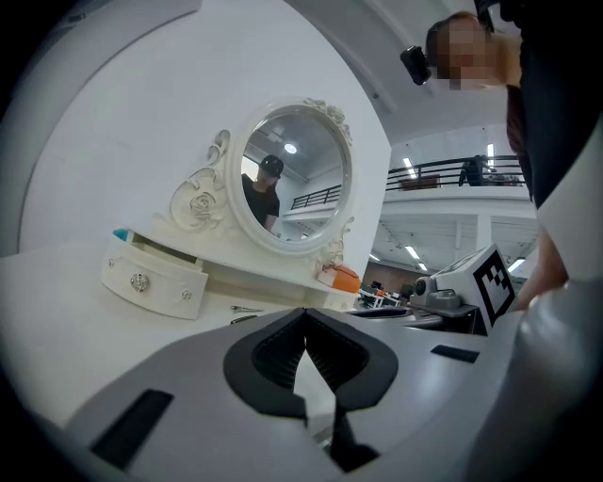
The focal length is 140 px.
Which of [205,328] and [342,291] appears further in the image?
[342,291]

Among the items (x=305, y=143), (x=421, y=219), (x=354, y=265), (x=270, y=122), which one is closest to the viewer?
(x=270, y=122)

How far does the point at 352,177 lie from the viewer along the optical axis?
0.62m

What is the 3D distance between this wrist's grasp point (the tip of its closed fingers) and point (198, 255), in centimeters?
24.6

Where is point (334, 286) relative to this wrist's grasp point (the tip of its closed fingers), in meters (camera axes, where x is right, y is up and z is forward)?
(0.103, -0.109, 0.367)

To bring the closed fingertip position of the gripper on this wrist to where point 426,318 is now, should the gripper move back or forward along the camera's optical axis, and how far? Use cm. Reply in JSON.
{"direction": "back", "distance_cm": 2.5}

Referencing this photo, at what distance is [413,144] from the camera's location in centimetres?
309.5

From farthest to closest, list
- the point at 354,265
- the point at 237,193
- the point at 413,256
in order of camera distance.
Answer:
1. the point at 413,256
2. the point at 354,265
3. the point at 237,193

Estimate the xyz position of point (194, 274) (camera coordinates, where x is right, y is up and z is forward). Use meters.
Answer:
(-0.158, -0.050, 0.175)

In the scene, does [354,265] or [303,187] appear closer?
[303,187]

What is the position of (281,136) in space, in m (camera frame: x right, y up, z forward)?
(-0.082, 0.389, 0.463)

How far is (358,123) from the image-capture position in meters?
0.67

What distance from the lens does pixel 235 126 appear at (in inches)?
13.43

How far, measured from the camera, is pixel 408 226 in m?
3.07

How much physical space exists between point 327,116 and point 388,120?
4309 millimetres

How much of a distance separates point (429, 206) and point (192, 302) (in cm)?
325.5

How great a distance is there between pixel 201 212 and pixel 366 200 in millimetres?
766

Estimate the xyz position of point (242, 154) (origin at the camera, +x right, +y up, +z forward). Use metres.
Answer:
(-0.176, 0.249, 0.359)

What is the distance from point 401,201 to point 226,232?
3.33 m

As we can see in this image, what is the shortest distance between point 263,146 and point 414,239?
4.55 meters

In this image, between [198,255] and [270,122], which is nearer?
[198,255]

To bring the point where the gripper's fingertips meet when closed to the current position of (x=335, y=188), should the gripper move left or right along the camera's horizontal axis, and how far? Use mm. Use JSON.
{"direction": "right", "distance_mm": 146}

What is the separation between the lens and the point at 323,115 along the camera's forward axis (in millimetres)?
504

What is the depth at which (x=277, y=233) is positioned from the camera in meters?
0.48

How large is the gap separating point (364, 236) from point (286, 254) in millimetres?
495

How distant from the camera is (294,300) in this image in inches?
18.65

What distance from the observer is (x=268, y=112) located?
37.9 cm
